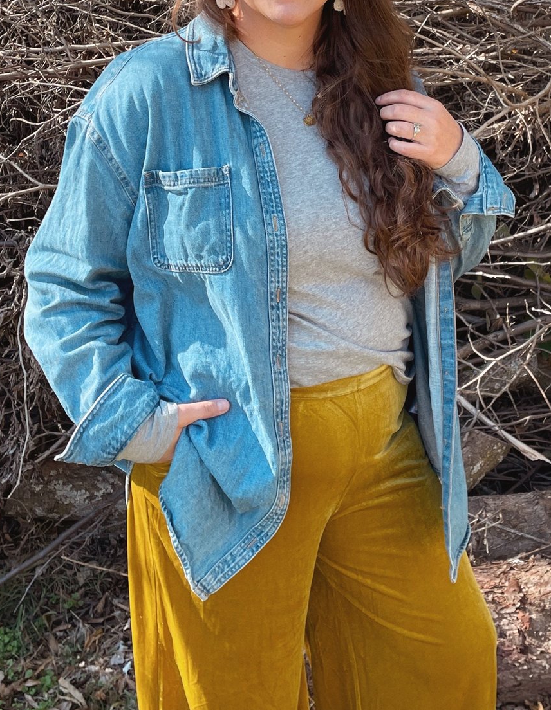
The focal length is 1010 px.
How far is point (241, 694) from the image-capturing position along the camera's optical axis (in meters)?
2.06

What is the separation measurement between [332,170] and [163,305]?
1.32ft

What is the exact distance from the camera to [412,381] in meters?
2.10

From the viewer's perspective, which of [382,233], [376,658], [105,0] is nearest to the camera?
[382,233]

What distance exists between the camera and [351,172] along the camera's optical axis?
184 cm

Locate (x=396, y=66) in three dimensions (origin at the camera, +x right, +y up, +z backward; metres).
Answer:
(0.24, 0.57, -1.96)

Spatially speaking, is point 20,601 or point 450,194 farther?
point 20,601

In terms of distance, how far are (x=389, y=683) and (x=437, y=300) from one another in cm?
84

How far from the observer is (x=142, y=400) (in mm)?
1792

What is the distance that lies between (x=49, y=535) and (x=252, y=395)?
7.39 feet

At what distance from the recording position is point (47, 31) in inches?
129

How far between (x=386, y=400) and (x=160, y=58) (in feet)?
2.57

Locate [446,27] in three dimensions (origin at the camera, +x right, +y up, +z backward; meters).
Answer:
(0.57, 1.09, -3.32)

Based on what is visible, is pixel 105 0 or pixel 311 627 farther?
pixel 105 0

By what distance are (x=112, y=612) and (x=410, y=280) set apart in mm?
2157

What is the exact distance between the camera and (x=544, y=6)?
3.07 m

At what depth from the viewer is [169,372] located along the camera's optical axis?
1.92 m

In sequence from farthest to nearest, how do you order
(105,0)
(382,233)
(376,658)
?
1. (105,0)
2. (376,658)
3. (382,233)

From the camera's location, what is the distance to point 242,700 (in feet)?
6.78

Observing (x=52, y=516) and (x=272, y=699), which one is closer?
(x=272, y=699)

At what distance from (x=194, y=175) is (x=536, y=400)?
238 centimetres

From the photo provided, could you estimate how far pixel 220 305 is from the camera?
1.81 m

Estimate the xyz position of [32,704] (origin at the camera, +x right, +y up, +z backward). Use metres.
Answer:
(-0.76, -1.10, -3.25)
